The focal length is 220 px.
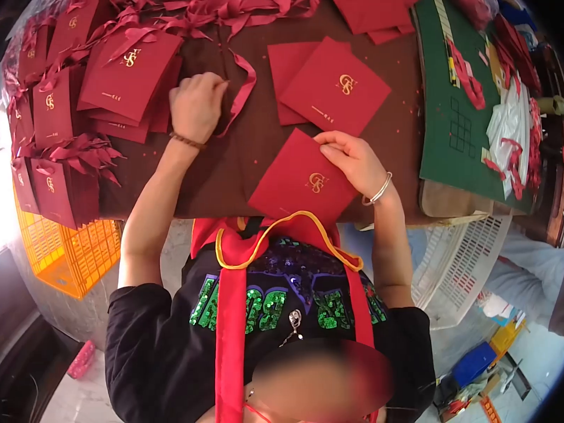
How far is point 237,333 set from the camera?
15.4 cm

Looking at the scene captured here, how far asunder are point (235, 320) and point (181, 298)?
69 mm

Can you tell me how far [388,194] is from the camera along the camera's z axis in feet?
0.85

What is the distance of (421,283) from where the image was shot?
0.72 m

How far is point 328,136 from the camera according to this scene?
282mm

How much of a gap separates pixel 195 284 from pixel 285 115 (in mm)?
272

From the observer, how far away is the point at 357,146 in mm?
259

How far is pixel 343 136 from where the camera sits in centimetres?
26.8

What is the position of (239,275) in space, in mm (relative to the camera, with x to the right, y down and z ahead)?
(-40, 61, 198)

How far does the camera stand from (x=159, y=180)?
0.865 feet

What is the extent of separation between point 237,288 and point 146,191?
0.20 meters

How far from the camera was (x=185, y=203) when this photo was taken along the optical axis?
37.0 centimetres

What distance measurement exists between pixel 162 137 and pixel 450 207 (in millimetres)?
609

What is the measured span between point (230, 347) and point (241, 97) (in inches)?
13.11

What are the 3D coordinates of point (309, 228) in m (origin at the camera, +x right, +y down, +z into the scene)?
(0.037, 0.022, 0.282)

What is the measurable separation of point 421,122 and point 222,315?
460 mm

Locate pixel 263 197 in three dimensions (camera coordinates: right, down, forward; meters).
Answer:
(-0.028, -0.021, 0.337)

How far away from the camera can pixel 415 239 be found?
68.5 centimetres
